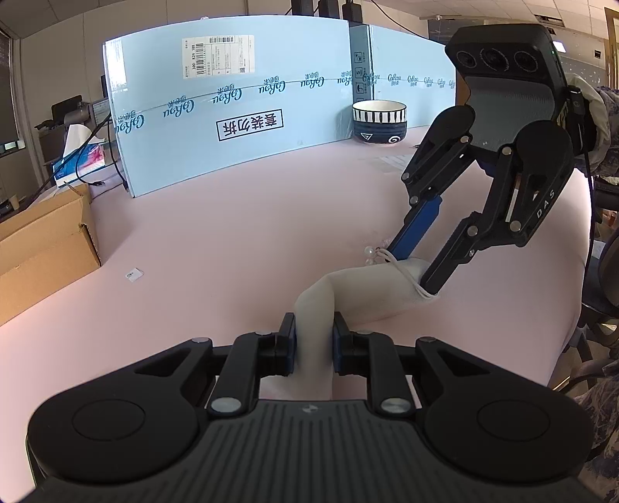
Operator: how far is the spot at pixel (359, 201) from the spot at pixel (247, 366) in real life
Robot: Just about 27.5 centimeters.
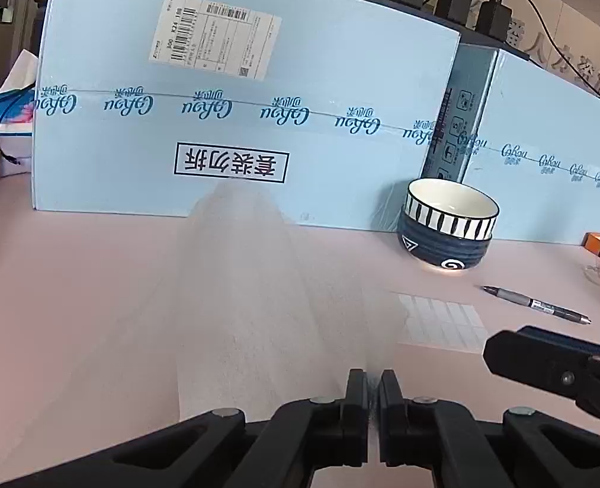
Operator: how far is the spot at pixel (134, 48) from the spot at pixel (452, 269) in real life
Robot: Just about 43.4 centimeters.
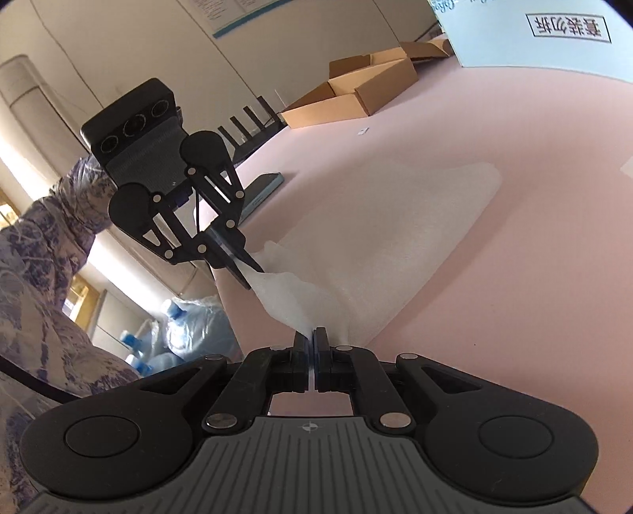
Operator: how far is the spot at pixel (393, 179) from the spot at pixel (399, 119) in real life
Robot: Just about 14.1 centimeters.
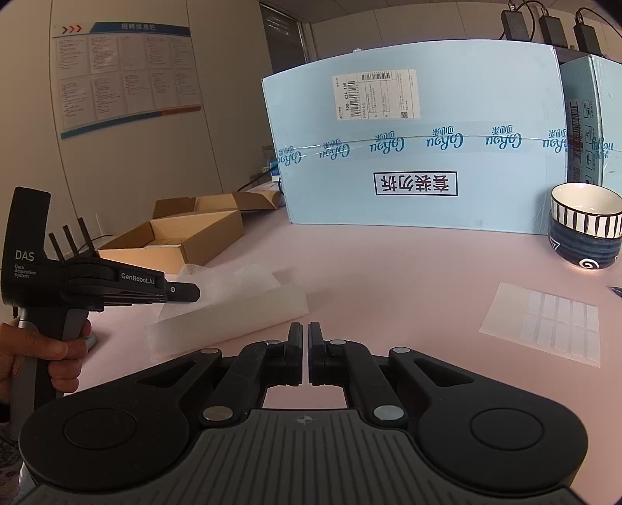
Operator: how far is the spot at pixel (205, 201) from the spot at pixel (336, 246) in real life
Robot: Just about 48.1 centimeters.
